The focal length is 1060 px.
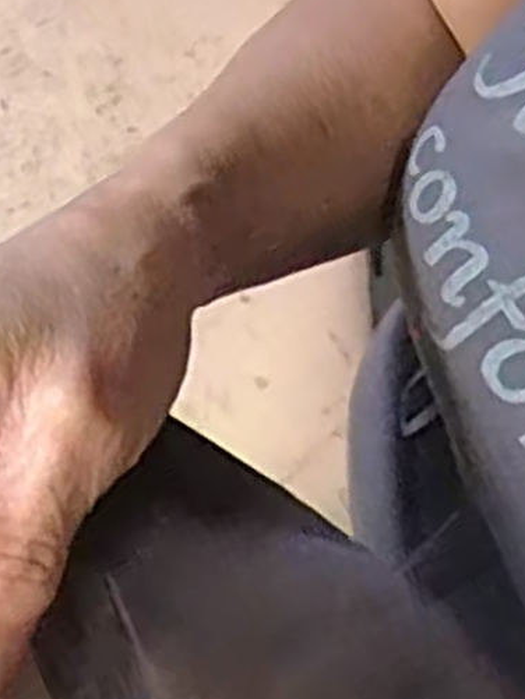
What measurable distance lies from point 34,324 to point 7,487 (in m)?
0.027

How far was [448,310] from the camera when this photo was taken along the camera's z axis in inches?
10.18

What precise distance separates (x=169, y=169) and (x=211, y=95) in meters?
0.042

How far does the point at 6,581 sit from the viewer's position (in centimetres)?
17.3

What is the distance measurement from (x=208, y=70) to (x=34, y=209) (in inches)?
4.26

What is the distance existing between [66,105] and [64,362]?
29.4 cm

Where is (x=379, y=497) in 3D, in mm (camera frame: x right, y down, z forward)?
(34, 43, 330)

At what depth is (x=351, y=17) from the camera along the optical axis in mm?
293

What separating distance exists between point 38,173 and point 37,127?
0.081 ft

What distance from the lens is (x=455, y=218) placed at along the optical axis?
0.842 feet

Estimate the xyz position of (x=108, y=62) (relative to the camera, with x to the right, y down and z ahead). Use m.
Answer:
(-0.070, -0.130, 0.464)

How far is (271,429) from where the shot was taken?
1.267 ft

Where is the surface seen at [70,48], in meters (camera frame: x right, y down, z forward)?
(-0.087, -0.136, 0.463)

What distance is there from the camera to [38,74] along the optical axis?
1.491 feet

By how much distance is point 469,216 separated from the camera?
0.824 ft

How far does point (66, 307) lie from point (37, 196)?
25.1 cm

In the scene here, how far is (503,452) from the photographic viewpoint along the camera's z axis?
0.804ft

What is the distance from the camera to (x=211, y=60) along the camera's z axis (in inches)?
18.53
